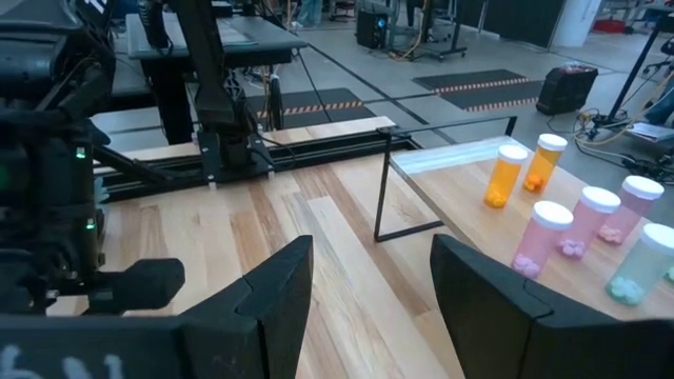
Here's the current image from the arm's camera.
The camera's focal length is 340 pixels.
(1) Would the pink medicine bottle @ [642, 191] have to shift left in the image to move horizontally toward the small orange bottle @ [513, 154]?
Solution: yes
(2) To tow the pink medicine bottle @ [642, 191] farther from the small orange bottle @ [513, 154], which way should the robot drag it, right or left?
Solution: right
